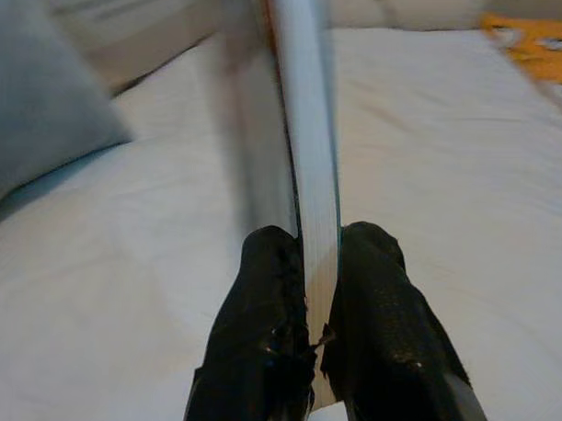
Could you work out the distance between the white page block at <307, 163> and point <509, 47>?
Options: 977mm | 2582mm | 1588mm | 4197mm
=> 977mm
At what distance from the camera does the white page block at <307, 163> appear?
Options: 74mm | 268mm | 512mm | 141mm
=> 74mm
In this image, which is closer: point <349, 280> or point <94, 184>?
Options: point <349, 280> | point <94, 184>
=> point <349, 280>
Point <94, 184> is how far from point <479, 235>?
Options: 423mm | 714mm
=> 423mm
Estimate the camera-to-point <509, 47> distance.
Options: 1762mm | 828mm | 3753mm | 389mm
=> 828mm
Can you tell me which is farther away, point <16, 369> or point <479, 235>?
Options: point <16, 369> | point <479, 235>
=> point <479, 235>
